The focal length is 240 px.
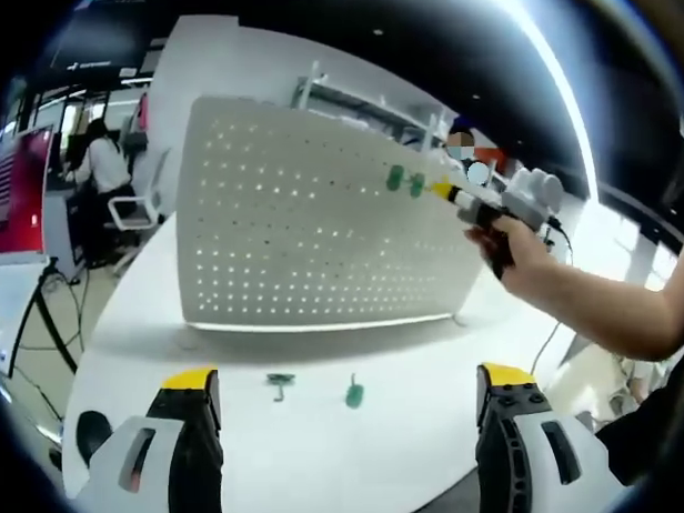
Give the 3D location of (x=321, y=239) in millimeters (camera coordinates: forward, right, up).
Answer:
(369, -32, 27)

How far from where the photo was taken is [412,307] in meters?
0.543

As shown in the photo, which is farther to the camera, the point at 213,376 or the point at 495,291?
the point at 495,291

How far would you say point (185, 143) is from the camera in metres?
0.229

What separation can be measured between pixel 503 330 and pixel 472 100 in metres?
3.419

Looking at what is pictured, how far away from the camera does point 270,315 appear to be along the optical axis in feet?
1.313

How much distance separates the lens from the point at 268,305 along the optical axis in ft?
1.274

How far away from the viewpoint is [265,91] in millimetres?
2078

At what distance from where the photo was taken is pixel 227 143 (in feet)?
0.826

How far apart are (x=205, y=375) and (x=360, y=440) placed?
275 millimetres

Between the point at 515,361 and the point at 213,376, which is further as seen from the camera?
the point at 515,361

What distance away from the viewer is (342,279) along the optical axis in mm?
421

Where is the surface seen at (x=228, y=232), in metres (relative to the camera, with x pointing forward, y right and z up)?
(0.306, -0.161, 0.034)

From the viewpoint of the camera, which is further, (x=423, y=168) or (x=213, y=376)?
(x=423, y=168)

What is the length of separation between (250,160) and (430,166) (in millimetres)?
298

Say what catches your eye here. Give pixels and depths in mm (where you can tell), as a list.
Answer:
- red screen (14, 193)
- white table (431, 365): 430 mm
- person (98, 160)
- white perforated mounting plate (309, 221): 347 mm

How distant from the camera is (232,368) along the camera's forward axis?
1.019 feet

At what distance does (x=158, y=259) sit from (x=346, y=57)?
3.043 metres
